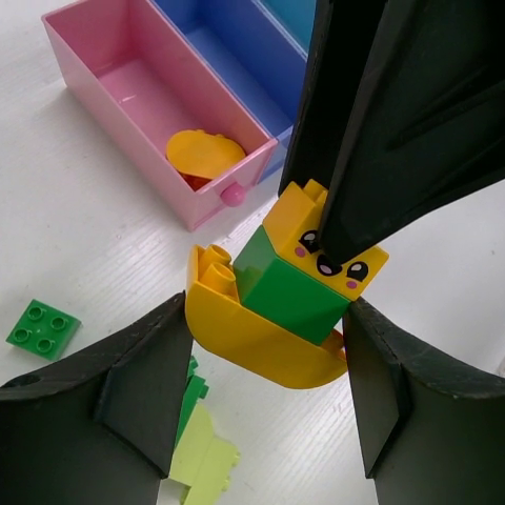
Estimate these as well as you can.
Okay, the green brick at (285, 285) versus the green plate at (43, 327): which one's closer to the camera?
the green brick
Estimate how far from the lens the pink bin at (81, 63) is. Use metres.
0.27 m
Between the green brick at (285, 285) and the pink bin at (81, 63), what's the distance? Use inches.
10 in
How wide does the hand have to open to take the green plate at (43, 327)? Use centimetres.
3 cm
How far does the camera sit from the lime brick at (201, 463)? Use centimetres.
27 cm
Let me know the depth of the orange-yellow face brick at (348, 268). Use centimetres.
13 cm
